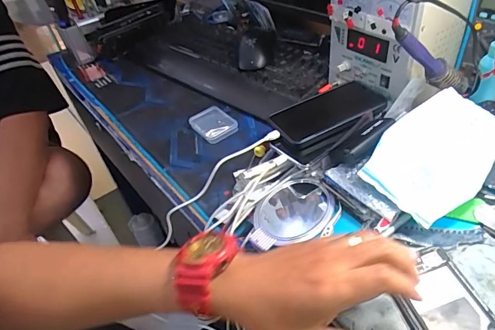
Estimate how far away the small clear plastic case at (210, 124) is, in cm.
59.2
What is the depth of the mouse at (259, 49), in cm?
68.8
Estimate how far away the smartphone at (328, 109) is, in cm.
52.1
